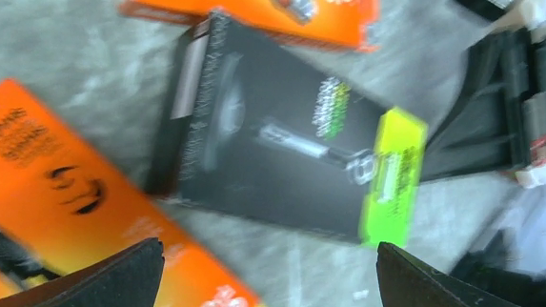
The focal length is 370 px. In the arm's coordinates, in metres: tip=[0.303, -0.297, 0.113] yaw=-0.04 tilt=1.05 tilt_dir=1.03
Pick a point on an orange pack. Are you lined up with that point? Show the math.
Orange pack: at (123, 210)
Where the gripper would land if lowered vertically: (186, 232)
Offset right in the image ≈ -0.034 m
Offset up in the image ≈ 0.013 m
Image right, in the arm's axes = (cos(yaw), sin(yaw)) = (cos(-0.04), sin(-0.04)) = (0.999, -0.040)
Image up, in the arm's axes = (-sin(yaw), cos(yaw)) = (0.040, 0.999)
Move = offset right × image right + offset up × image up = -0.034 × (0.999, -0.040) + 0.013 × (0.040, 0.999) = (-0.033, 0.014) m
Goal = tip + move = (0.303, -0.297) + (-0.033, 0.014) = (0.270, -0.283) m
Length of the move = √((-0.033)² + 0.014²) = 0.036 m
Lined up (within 0.02 m)? 0.036 ≥ 0.02, so no
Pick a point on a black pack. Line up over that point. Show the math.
Black pack: at (285, 154)
Where the gripper would land if lowered vertically: (186, 232)
Offset right in the image ≈ 0.044 m
Offset up in the image ≈ 0.045 m
Image right, in the arm's axes = (cos(yaw), sin(yaw)) = (cos(-0.04), sin(-0.04)) = (0.999, -0.040)
Image up, in the arm's axes = (-sin(yaw), cos(yaw)) = (0.040, 0.999)
Move = offset right × image right + offset up × image up = 0.044 × (0.999, -0.040) + 0.045 × (0.040, 0.999) = (0.046, 0.043) m
Goal = tip + move = (0.303, -0.297) + (0.046, 0.043) = (0.349, -0.254) m
Length of the move = √(0.046² + 0.043²) = 0.063 m
Lined up already (within 0.02 m)? 0.063 ≥ 0.02, so no
